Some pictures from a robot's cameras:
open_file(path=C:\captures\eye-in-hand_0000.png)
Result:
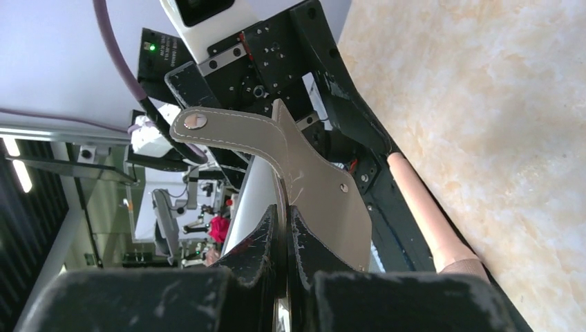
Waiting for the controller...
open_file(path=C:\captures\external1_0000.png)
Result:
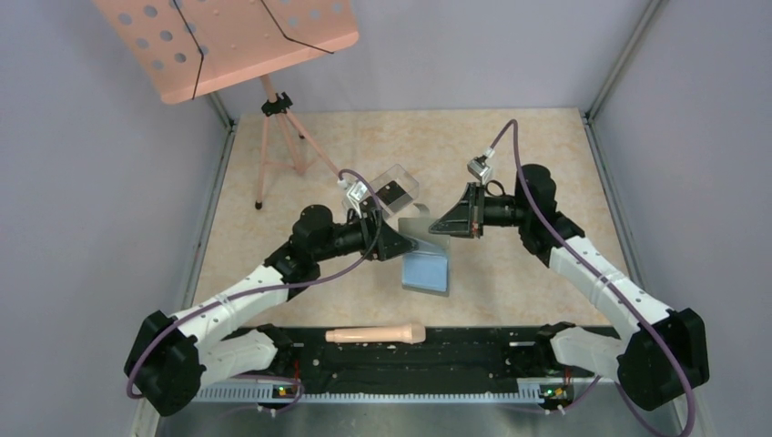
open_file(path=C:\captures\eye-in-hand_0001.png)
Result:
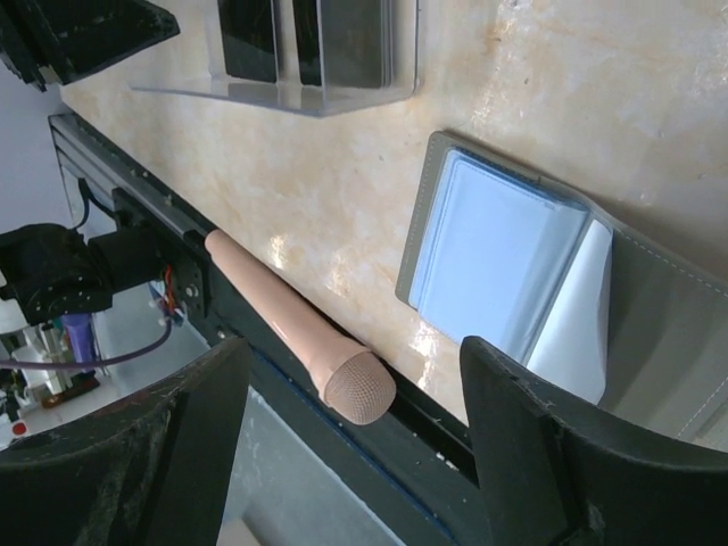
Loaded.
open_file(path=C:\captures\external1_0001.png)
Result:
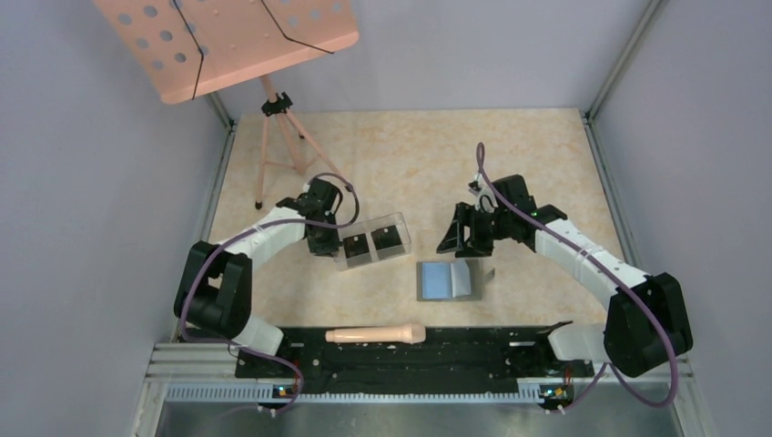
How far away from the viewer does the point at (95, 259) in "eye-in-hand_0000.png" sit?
Approximately 397 cm.

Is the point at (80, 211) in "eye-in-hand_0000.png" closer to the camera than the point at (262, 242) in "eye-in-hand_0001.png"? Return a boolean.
False

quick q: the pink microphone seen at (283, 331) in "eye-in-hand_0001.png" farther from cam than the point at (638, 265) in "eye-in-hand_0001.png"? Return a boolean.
True

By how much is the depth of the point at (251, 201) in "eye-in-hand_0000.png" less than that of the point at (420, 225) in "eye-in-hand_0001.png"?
9 cm.

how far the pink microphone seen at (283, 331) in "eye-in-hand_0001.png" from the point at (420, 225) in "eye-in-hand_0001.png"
Approximately 16 cm.

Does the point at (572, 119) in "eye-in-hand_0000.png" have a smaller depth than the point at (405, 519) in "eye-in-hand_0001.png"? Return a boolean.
True

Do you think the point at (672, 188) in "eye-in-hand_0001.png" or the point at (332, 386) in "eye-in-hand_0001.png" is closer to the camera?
The point at (672, 188) in "eye-in-hand_0001.png".

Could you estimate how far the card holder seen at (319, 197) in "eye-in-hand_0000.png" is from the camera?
Approximately 17 cm.

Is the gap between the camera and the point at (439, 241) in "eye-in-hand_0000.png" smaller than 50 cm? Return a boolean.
True

